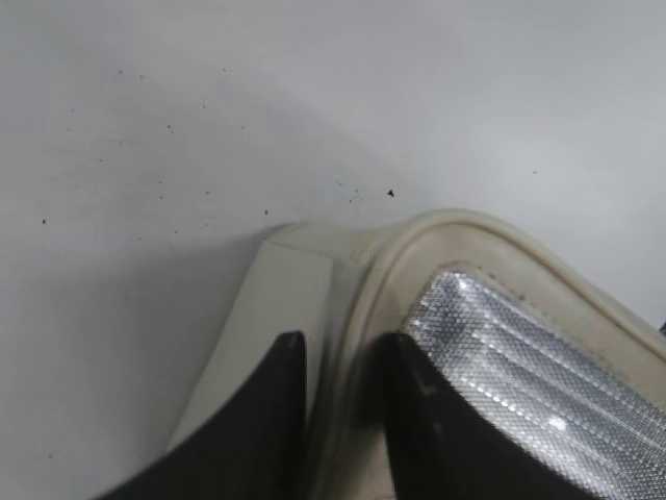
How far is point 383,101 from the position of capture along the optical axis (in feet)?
0.910

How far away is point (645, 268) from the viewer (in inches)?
12.80

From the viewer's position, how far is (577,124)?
31.2cm

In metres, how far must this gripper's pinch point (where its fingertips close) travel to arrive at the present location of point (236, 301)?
0.140

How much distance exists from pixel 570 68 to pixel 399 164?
0.416 feet

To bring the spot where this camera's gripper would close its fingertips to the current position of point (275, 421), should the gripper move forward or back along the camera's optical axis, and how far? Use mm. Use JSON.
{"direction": "back", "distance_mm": 38}

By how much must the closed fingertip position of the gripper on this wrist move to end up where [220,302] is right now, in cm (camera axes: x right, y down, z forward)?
(-5.8, -0.1, 13.3)

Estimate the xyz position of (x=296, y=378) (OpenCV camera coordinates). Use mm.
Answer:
(-7, 28, 98)

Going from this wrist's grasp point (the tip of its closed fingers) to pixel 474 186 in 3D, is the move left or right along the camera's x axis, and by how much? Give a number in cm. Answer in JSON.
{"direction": "right", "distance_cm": 7.8}

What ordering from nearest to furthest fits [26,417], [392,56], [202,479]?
[202,479], [26,417], [392,56]

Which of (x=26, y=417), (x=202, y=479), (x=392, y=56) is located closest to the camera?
(x=202, y=479)

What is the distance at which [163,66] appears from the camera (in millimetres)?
246

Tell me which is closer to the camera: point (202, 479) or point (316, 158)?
point (202, 479)

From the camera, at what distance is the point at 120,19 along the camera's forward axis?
240 mm

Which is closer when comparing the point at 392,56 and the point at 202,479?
the point at 202,479

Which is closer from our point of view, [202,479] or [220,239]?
[202,479]

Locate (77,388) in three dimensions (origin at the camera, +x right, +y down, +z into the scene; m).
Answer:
(-0.116, 0.070, 0.235)

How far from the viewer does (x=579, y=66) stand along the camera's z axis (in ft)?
1.024

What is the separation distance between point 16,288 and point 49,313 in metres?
0.018

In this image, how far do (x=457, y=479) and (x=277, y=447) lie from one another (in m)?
0.029

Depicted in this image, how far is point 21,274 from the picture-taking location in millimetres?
229

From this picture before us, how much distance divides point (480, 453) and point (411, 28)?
0.255 m

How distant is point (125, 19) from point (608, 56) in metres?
0.277

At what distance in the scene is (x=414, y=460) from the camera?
3.39 inches

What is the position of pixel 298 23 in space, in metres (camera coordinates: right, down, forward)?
(-0.018, -0.108, 0.264)

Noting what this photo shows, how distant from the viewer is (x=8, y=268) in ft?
0.746
